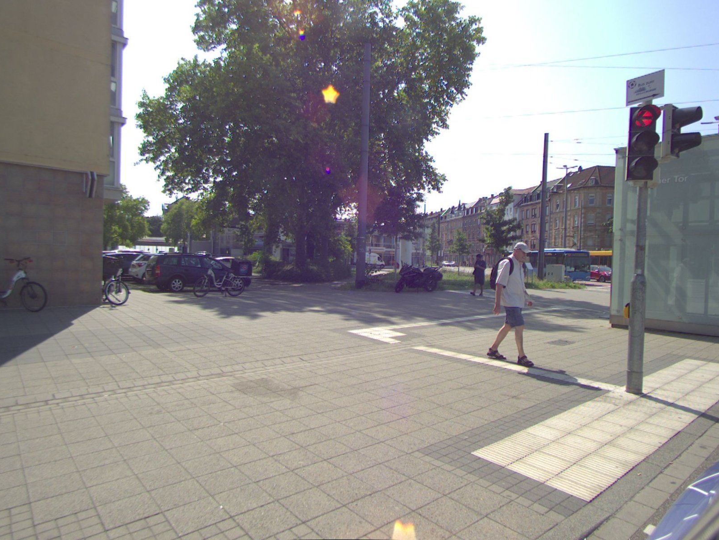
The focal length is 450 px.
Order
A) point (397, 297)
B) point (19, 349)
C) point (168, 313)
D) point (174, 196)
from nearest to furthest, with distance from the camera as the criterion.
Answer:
point (19, 349), point (168, 313), point (397, 297), point (174, 196)

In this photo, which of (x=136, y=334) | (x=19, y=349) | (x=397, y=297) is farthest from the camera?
(x=397, y=297)

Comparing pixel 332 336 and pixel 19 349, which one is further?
pixel 332 336

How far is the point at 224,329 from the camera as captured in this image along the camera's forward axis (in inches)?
337

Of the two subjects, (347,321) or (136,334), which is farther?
(347,321)

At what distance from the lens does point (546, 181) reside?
3123 cm

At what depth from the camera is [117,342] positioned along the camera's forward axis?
717 centimetres

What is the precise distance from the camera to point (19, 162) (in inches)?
397

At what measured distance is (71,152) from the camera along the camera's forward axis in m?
10.7

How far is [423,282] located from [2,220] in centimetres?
1398

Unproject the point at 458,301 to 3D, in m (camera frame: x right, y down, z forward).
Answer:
(3.27, 1.00, 15.04)

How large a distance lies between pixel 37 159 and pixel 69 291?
3.09 metres

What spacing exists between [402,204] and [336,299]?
963cm

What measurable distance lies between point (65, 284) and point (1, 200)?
7.46 ft

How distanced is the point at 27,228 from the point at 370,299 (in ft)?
31.3

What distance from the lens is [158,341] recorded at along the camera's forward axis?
24.0 ft

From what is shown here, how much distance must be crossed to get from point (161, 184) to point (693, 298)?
94.5 feet

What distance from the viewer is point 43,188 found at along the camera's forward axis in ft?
34.2

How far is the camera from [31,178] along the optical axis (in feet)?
33.7

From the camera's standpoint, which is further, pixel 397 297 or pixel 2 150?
pixel 397 297

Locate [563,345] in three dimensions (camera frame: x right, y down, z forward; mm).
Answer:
(3657, 1307, 8159)

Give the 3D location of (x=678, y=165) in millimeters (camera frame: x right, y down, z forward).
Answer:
(7102, -2233, 10175)

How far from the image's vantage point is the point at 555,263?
30606mm
